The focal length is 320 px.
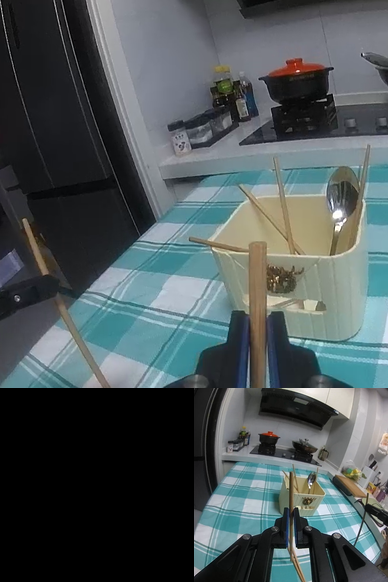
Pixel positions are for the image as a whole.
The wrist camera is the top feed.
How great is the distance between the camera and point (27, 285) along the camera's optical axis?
0.212 m

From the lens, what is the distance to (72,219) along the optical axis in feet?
4.512

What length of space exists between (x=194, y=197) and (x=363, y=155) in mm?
436

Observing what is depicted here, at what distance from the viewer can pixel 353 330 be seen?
0.981 feet

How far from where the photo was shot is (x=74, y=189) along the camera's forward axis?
50.16 inches

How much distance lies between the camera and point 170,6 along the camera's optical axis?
3.555 ft

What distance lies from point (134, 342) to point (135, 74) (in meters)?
0.794

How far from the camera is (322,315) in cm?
29.8

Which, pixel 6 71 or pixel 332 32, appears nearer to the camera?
pixel 332 32

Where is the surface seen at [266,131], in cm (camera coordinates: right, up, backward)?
(22.9, 20.6, -101.1)

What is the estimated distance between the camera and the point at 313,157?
0.751 meters

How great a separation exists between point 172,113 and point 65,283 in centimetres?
146.8

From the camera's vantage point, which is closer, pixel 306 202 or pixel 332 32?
pixel 306 202

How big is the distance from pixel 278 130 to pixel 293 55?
1.503 feet

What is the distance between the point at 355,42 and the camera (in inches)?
40.58

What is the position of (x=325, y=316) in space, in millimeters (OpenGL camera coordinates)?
(134, -126, -295)
